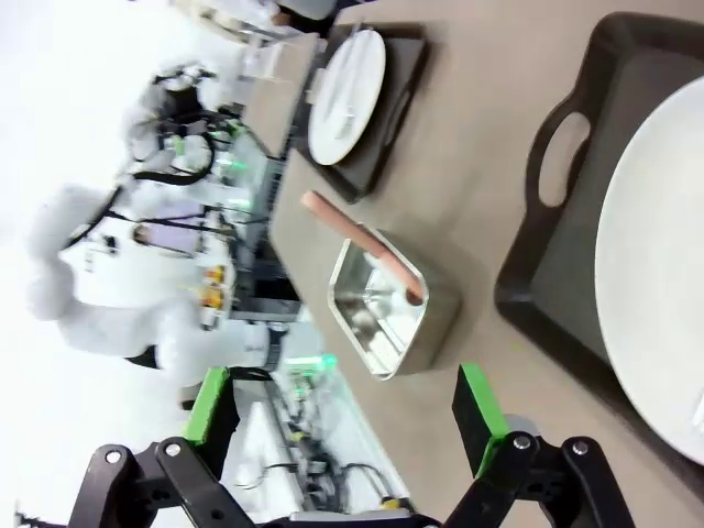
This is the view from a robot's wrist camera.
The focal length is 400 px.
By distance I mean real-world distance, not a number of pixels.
Straight-line distance, the spot at pixel (63, 125) to the spot at pixel (106, 252)? Reply in plain English.
The 3D distance between the spot at pixel (63, 125) and the spot at pixel (106, 252) comes to 147.5 centimeters.

I want to know how far the spot at pixel (278, 440) is from the camera. Reply in plain English.
In this image, the depth of the spot at pixel (278, 440) is roughly 113.3 centimeters.

Which sits in front relative to the camera, the spot at pixel (414, 189) or the spot at pixel (224, 299)? Reply in plain English.
In the comparison between the spot at pixel (414, 189) and the spot at pixel (224, 299), the closer to the camera is the spot at pixel (414, 189).

Which of the spot at pixel (658, 279) and the spot at pixel (63, 125) is at the front, depth-wise? Reply in plain English.
Between the spot at pixel (63, 125) and the spot at pixel (658, 279), the nearer to the camera turns out to be the spot at pixel (658, 279).

i need the depth for the spot at pixel (106, 252)
Reply in plain English.
The camera is separated from the spot at pixel (106, 252) by 302.3 centimeters.

What's the distance from my viewpoint to the spot at pixel (292, 383)? Reply in plain English.
In this image, the depth of the spot at pixel (292, 383) is roughly 95.9 centimeters.

